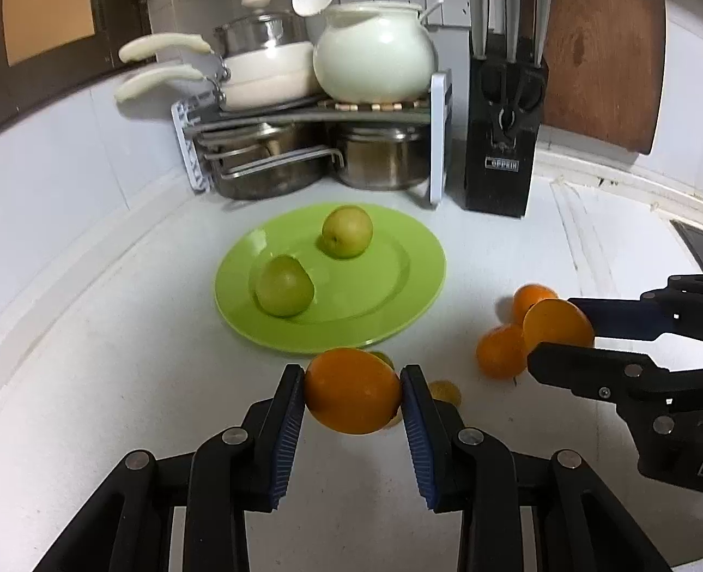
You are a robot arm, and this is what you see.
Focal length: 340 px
As the crow flies, the pot rack near (301, 115) to the green plate near (383, 295) is 0.249 meters.
As the crow flies, the black knife block near (501, 137) to the white round pot near (375, 55) is 0.170 meters.
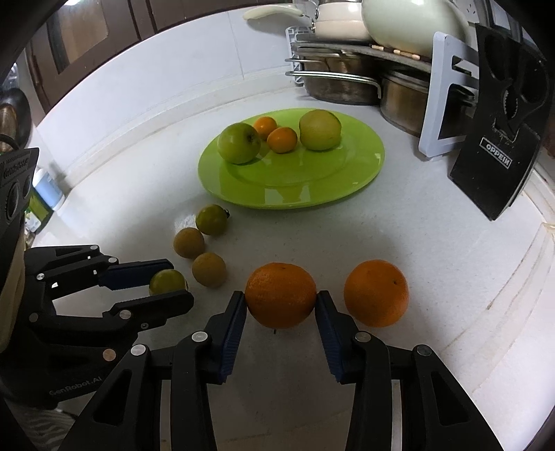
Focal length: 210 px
As the crow flies, the green plate near (360, 173) to the small green fruit near (167, 280) is 0.185 meters.
As the crow flies, the large orange near (281, 295) to point (425, 179) is 0.211 meters.
